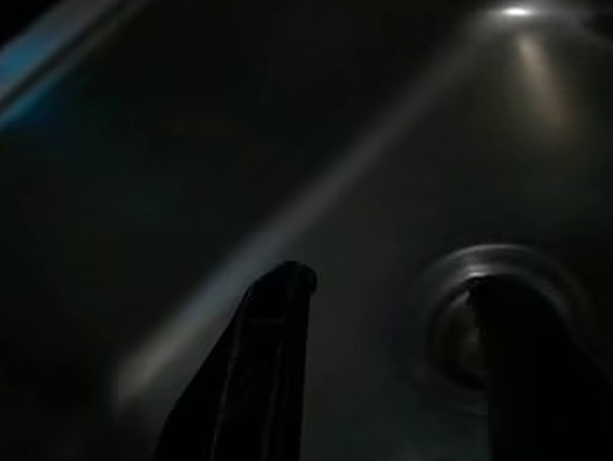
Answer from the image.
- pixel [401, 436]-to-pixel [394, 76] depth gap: 8 cm
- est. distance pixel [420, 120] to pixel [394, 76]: 4 cm
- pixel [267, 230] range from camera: 45 cm
